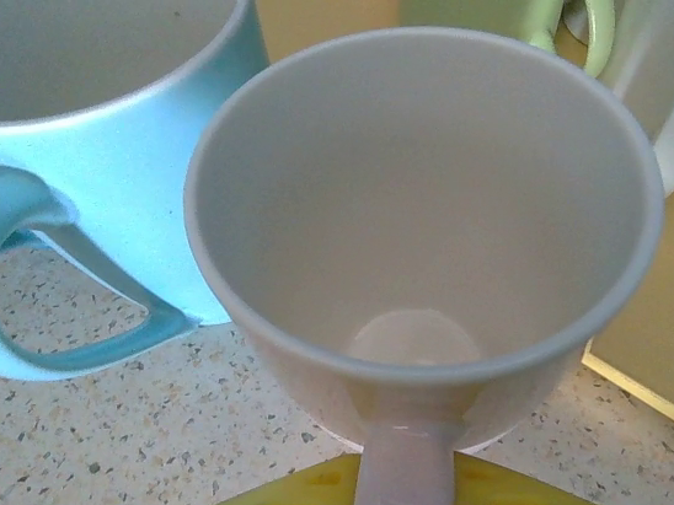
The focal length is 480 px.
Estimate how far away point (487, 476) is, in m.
0.079
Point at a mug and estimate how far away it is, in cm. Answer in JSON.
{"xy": [421, 246], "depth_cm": 14.6}
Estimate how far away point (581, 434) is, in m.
0.159
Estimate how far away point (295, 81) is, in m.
0.101
